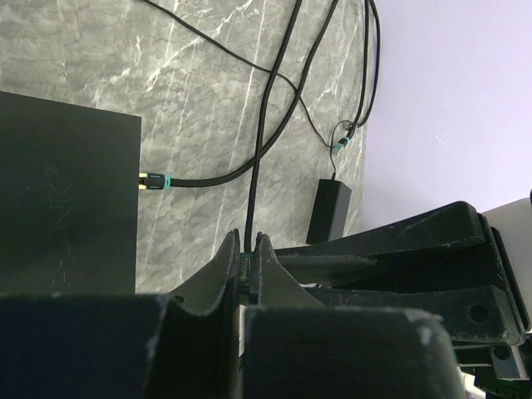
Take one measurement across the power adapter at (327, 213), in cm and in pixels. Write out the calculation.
Actual size ≈ 5.7 cm
Edges: (312, 210), (346, 217)
Size in pixels = sqrt((346 - 312)^2 + (217 - 210)^2) = 35 px
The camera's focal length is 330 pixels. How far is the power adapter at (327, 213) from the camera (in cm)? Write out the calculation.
Depth = focal length * actual size / size in pixels = 330 * 5.7 / 35 = 53.7 cm
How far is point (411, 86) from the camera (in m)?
0.639
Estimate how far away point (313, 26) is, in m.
0.434
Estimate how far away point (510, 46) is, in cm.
54.3
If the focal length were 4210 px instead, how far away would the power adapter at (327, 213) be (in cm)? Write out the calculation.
Depth = focal length * actual size / size in pixels = 4210 * 5.7 / 35 = 685.6 cm
